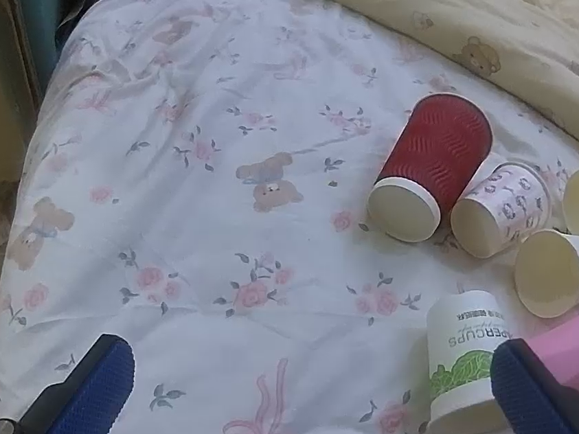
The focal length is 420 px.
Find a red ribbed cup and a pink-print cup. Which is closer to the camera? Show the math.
Red ribbed cup: at (444, 143), depth ≈ 33.6 cm
Pink-print cup: at (508, 204), depth ≈ 30.6 cm
Compare the depths: 30.6 < 33.6
Closer: pink-print cup
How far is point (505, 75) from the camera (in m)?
0.48
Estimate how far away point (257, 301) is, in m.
0.29
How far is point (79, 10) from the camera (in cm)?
44.5
